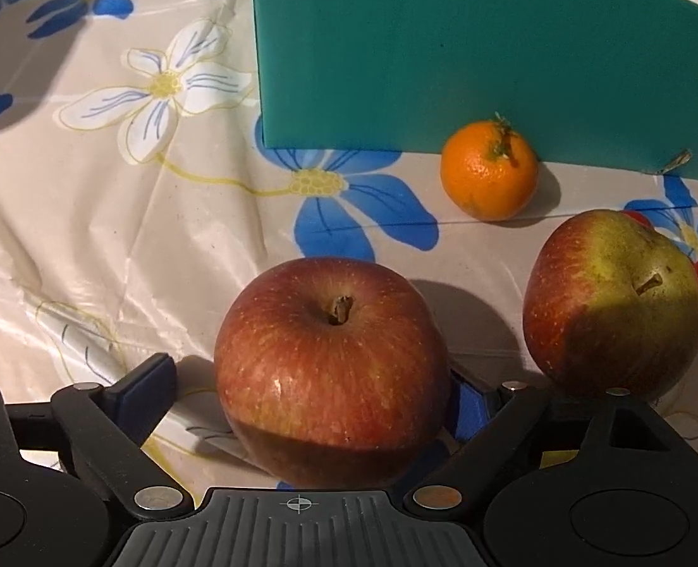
- Tell me which of the surface at (58, 246) and the surface at (245, 418) is more distant from the lens. Answer in a sentence.
- That's the surface at (58, 246).
- What's the camera depth reading for the surface at (226, 10)? (Unit: centimetres) Answer in a sentence.
- I'd estimate 25.0 centimetres.
- How far is the surface at (134, 459) from the surface at (245, 418)? (Unit: centimetres) Tell me briefly.
- Looks like 3.7 centimetres.
- The surface at (134, 459) — depth? (Unit: centimetres) Answer in a sentence.
- The camera is 6.9 centimetres from the surface at (134, 459).
- The surface at (226, 10) to the surface at (58, 246), how far? (Unit: centimetres) Answer in a sentence.
- They're about 18.0 centimetres apart.
- Depth check: which is nearer the camera, the surface at (386, 338) or the surface at (25, 213)? Answer in a sentence.
- The nearer one is the surface at (386, 338).
- From where this photo was taken, how far away is the surface at (312, 278)? (Unit: centimetres) Tell me briefly.
- Estimated at 12.2 centimetres.
